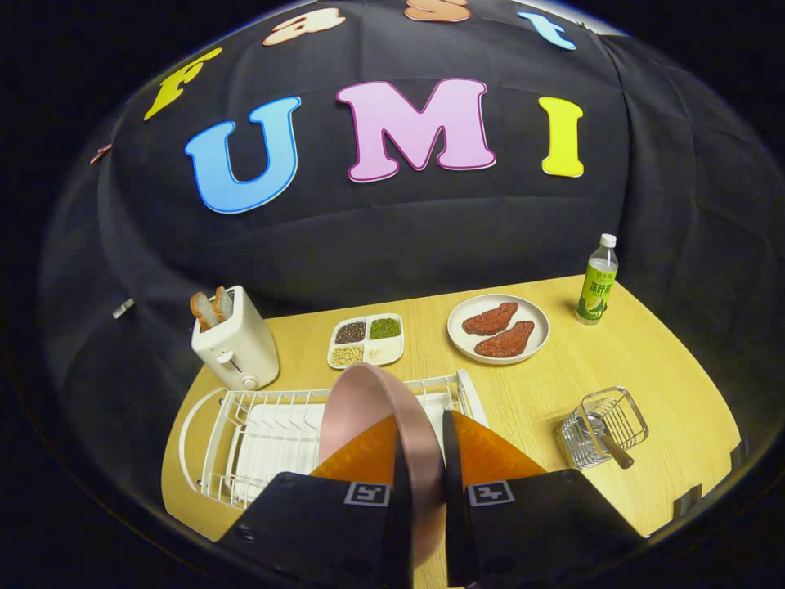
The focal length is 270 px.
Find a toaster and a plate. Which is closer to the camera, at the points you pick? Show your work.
Toaster: pixel (233, 346), depth ≈ 35.6 cm
Plate: pixel (487, 301), depth ≈ 58.6 cm
Comparison: 35.6 < 58.6
Answer: toaster
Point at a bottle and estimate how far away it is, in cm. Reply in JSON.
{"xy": [600, 272], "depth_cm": 43.0}
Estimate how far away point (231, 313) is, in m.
0.403
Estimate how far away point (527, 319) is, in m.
0.537
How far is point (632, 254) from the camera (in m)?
0.772
